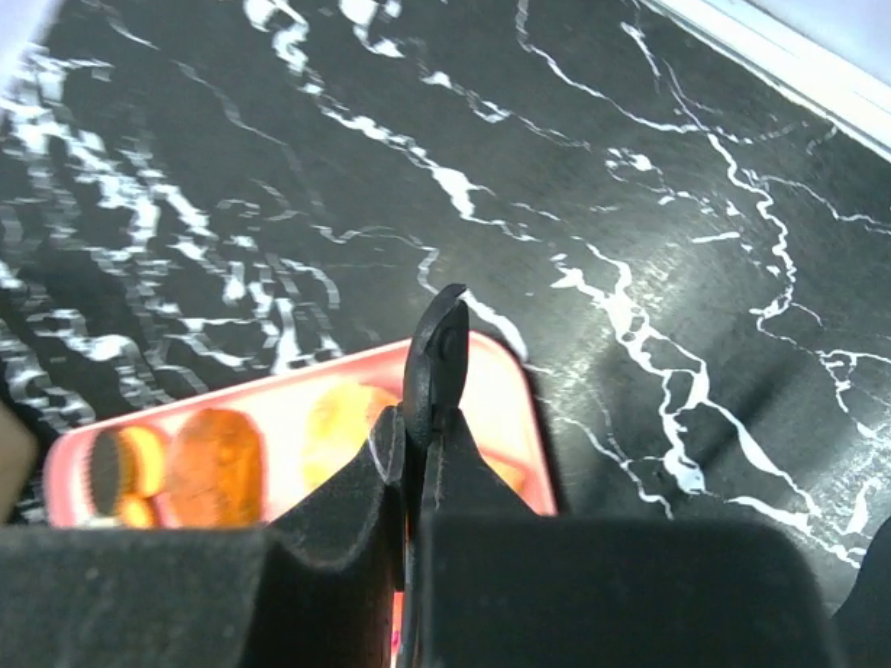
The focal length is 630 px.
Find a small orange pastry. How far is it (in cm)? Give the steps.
Location: (213, 470)
Edge pixels: (167, 468), (264, 468)
Span in the image = 264 - 167 = 97 px
Physical span: about 5.0 cm
Distance = focal length * physical span / span in the image = 630 * 5.0 / 97 = 32.5 cm
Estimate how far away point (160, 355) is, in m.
0.364
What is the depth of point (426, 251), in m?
0.303
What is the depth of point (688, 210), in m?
0.260
